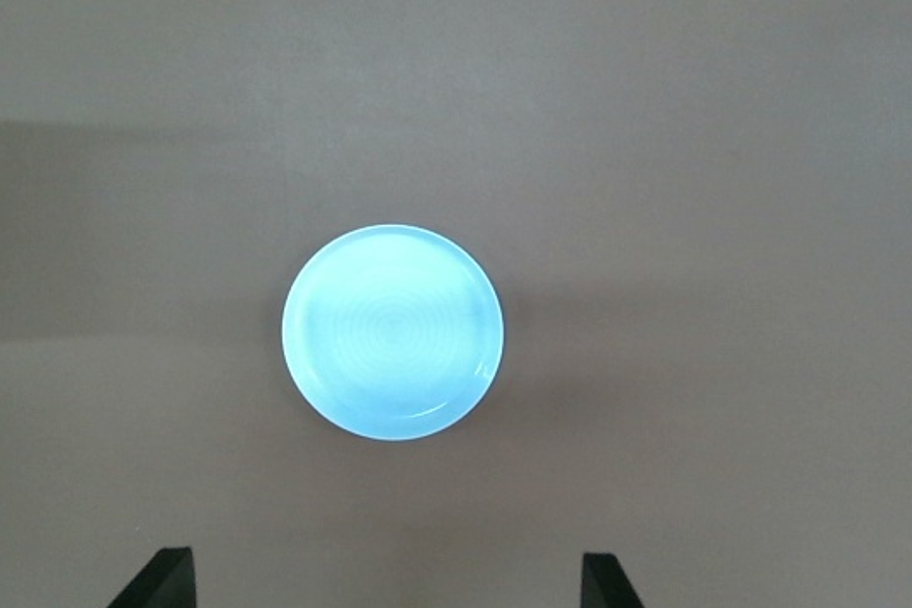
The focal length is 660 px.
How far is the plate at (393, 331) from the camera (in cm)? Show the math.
Physical size ~ 18.7 cm
Opposite edges: (283, 332), (502, 332)
Size in pixels = 502 - 283 = 219 px
Distance from the camera = focal length * physical size / size in pixels = 660 * 18.7 / 219 = 56.4 cm
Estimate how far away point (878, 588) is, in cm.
62.8
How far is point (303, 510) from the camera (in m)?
0.603
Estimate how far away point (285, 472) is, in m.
0.595
